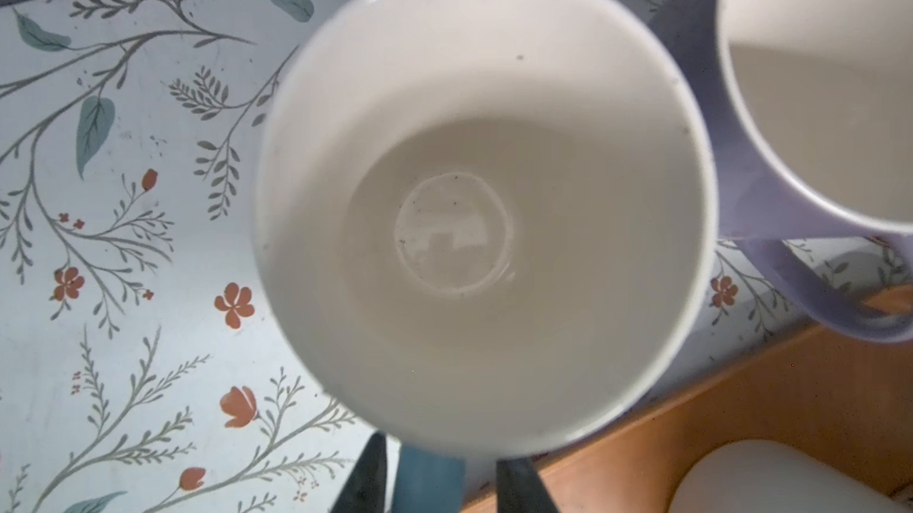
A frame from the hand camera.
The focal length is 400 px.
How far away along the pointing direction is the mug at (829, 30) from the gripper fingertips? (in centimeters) 7.6 cm.
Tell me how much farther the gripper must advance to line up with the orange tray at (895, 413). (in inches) 2.2 in.
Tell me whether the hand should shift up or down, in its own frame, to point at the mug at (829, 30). Up.
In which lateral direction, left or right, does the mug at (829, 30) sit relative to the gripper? Right.
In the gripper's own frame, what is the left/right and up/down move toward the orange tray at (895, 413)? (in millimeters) Right by 197 mm, down by 55 mm.
